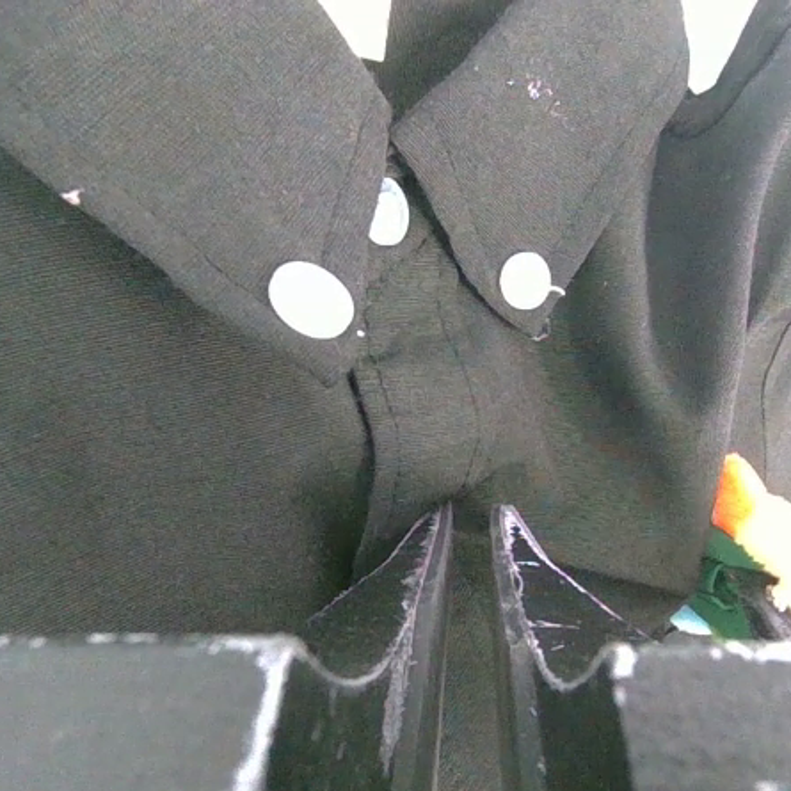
Query: How far must I push the gripper forward so the fingertips line up with the collar label?
(a) 0.273 m (b) 0.151 m (c) 0.083 m (d) 0.046 m
Result: (d)
Query: left or right to line up w/ the collar label?
(a) left (b) right
Result: (a)
